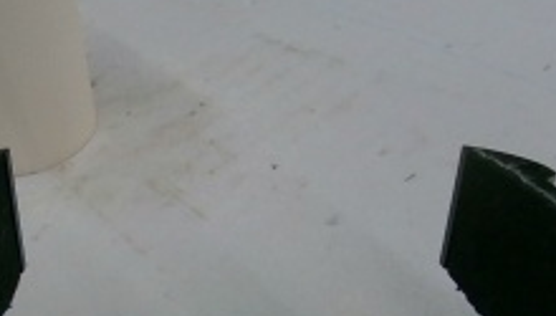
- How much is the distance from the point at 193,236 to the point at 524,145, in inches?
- 4.5 in
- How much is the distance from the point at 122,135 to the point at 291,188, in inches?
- 2.8 in
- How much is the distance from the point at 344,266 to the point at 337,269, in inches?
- 0.1 in
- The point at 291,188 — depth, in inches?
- 7.2 in
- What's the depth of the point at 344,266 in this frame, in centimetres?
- 15.8 cm
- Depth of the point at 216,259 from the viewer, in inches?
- 6.3 in
